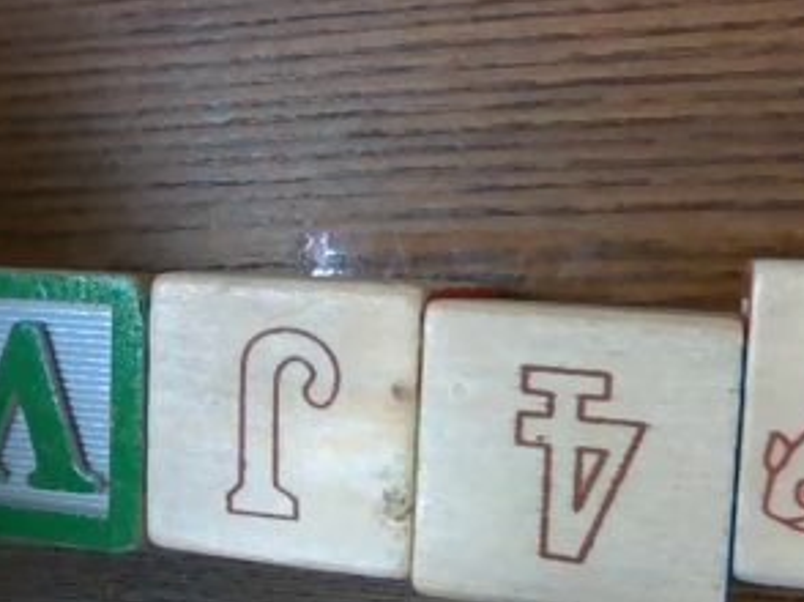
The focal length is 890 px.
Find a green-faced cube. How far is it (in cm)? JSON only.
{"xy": [28, 332], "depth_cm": 9.5}
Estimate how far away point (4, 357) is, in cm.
9.6
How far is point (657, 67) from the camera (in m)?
0.11
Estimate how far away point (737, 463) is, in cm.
7.9
